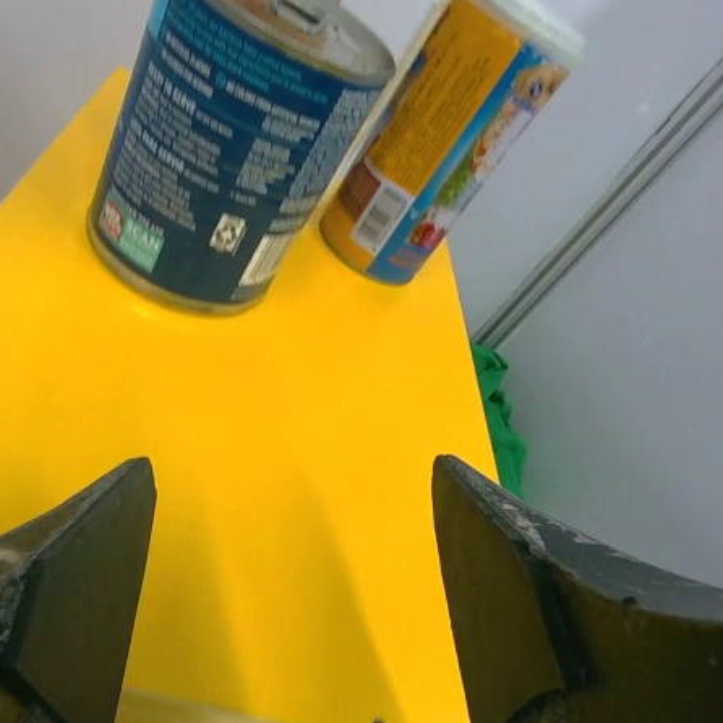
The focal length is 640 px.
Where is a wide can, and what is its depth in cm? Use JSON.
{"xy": [252, 93], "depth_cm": 19.7}
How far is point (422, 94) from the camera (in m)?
0.295
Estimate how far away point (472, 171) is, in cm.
30.6
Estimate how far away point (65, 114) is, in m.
0.479
